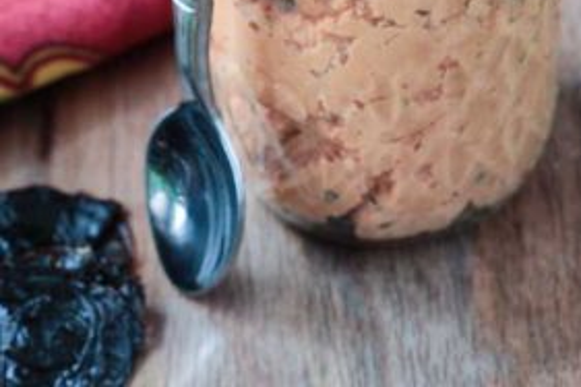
How wide is the spoon bowl near (193, 197) from the gripper's point of view in centimeters?

Approximately 1.7 centimeters

What's the span of the spoon bowl near (193, 197) along its longest direction in centimeters?

Approximately 3.5 centimeters

